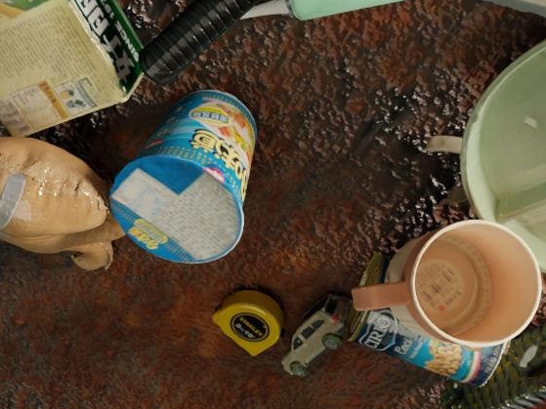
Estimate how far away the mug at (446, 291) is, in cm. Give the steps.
Endpoints: (351, 291), (542, 290)
Real span ≈ 13.4 cm
Span in the image = √((542 - 351)² + (291 - 290)²) = 191 px
Focal length ≈ 900 px
Depth = focal length × real span / span in the image = 900 × 13.4 / 191 = 63.1 cm
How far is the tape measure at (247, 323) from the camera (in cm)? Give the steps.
Endpoints: (226, 298), (277, 341)
Real span ≈ 6.0 cm
Span in the image = √((277 - 226)² + (341 - 298)²) = 67 px
Depth = focal length × real span / span in the image = 900 × 6.0 / 67 = 80.6 cm
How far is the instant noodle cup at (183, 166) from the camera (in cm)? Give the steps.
Endpoints: (190, 94), (190, 264)
Real span ≈ 12.7 cm
Span in the image = 264 - 94 = 170 px
Depth = focal length × real span / span in the image = 900 × 12.7 / 170 = 67.2 cm
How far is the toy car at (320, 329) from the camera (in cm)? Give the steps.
Endpoints: (343, 296), (294, 375)
Real span ≈ 8.2 cm
Span in the image = √((343 - 294)² + (375 - 296)²) = 93 px
Depth = focal length × real span / span in the image = 900 × 8.2 / 93 = 79.4 cm
